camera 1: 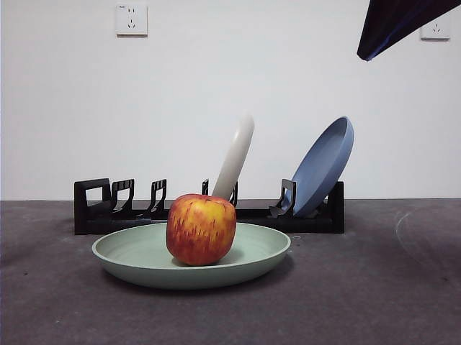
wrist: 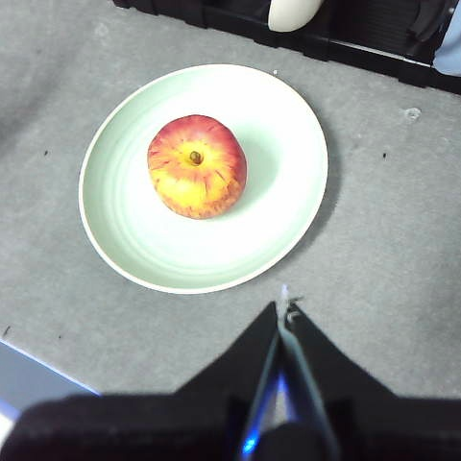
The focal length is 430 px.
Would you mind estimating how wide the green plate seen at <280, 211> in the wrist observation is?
19.9 cm
